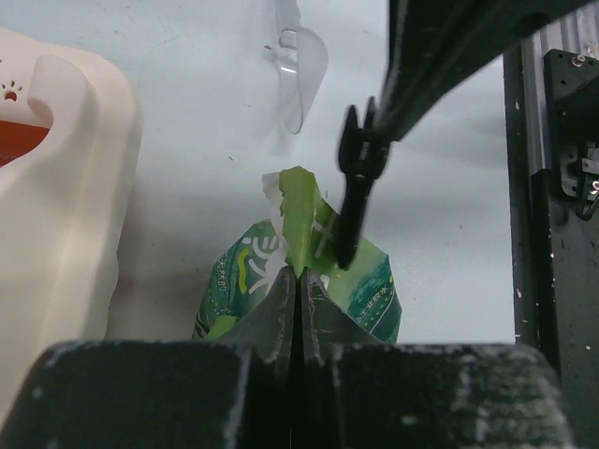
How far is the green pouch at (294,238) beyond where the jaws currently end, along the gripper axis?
The remaining forward travel before the fingers are even with the green pouch at (294,238) is 13 millimetres.
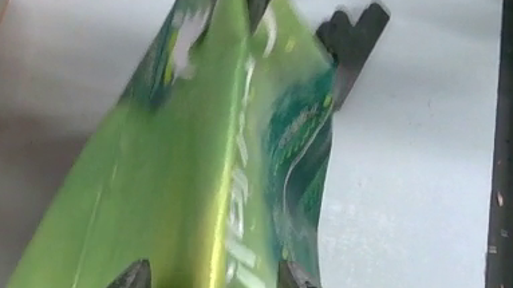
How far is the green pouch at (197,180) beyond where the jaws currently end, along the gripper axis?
The remaining forward travel before the fingers are even with the green pouch at (197,180) is 25 millimetres.
